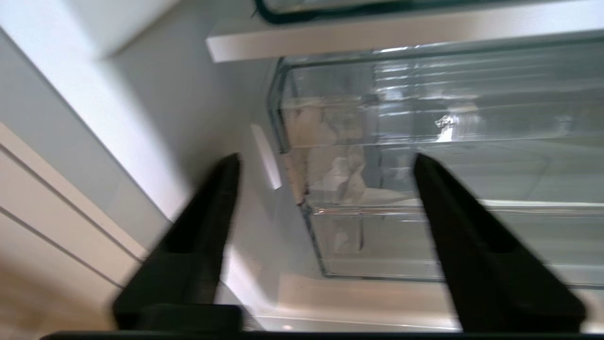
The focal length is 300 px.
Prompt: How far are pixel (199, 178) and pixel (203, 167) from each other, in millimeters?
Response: 4 millimeters.

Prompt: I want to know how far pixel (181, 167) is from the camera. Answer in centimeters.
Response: 10.2 centimeters.

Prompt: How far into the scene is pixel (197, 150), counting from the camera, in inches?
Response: 4.2 inches.

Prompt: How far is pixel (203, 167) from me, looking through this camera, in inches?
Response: 4.4 inches.

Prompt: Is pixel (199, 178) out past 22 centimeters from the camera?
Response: No.

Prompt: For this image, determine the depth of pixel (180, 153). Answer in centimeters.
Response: 10.1 centimeters.

